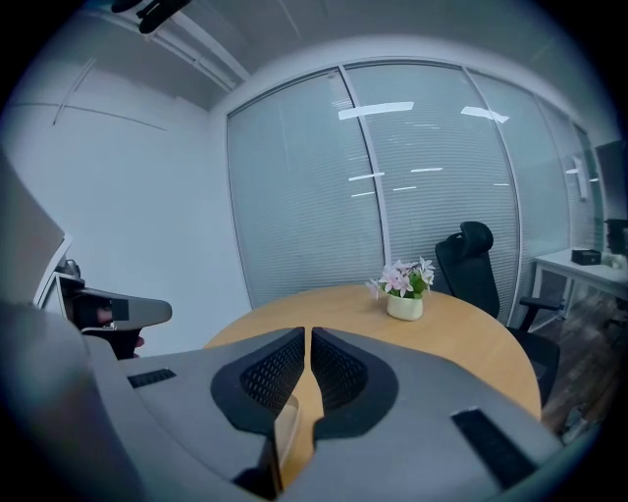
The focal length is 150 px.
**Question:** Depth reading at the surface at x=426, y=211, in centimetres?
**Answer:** roughly 72.7 centimetres

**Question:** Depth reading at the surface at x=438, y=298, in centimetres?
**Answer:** roughly 50.3 centimetres

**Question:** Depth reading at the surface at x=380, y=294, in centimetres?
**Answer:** roughly 66.4 centimetres

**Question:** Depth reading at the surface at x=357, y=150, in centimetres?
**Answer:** roughly 76.9 centimetres

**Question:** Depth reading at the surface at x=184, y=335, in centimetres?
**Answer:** roughly 80.4 centimetres

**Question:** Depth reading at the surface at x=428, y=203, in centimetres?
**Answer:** roughly 71.4 centimetres

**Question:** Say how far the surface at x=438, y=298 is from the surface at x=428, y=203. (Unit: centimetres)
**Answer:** roughly 54.7 centimetres

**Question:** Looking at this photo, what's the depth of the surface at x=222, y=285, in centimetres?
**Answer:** roughly 115.6 centimetres

